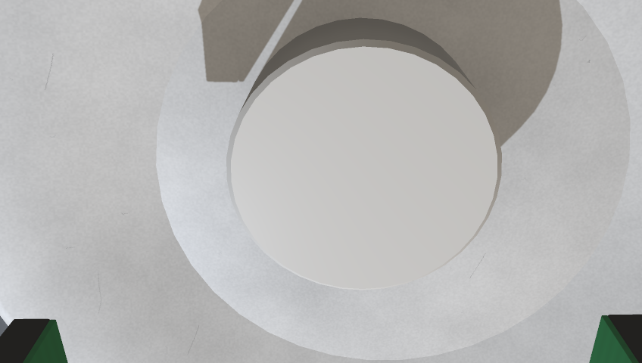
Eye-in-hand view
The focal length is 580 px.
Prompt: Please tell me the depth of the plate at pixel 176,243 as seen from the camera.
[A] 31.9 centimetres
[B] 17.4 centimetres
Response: B

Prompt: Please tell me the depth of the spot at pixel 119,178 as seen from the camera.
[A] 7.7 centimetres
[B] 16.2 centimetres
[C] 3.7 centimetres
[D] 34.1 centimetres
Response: B

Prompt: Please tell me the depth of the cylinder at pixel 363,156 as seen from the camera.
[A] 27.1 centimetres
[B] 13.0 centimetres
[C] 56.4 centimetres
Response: B

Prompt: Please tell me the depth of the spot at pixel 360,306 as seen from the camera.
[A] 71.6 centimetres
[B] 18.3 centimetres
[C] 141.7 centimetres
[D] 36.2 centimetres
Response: B

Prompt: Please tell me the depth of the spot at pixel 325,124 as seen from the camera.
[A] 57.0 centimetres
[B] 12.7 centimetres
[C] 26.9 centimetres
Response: B

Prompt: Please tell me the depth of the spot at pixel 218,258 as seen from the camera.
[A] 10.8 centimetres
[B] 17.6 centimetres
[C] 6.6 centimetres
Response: B

